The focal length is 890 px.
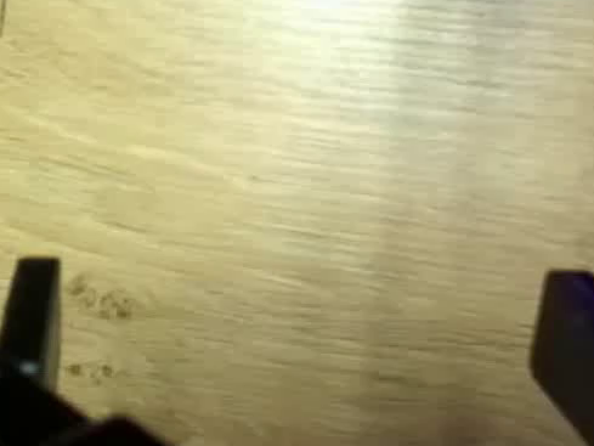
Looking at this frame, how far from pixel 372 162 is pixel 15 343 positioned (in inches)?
7.75

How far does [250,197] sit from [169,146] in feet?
0.109

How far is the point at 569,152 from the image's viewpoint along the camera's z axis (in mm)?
302

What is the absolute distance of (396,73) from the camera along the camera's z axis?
0.301 meters

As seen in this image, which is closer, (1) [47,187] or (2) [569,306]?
(2) [569,306]

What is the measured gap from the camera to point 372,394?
312mm

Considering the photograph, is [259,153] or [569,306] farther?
[259,153]

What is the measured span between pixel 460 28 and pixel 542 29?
0.024m

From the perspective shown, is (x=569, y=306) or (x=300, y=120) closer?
(x=569, y=306)

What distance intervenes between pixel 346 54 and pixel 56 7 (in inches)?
3.98

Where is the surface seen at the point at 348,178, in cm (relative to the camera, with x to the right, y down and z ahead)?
(1.6, -1.5, 30.5)

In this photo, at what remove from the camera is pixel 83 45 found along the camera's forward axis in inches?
11.97

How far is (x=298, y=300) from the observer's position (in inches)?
12.21

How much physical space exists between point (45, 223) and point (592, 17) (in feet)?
0.621

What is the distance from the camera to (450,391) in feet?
1.021

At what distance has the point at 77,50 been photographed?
0.304 metres

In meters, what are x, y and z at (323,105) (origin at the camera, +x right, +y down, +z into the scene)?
(0.008, -0.039, 0.303)

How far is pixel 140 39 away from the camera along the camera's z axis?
303mm

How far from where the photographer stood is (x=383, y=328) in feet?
1.017

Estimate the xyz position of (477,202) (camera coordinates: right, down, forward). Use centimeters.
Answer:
(5.6, -0.7, 30.5)

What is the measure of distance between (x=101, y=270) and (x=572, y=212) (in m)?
0.155
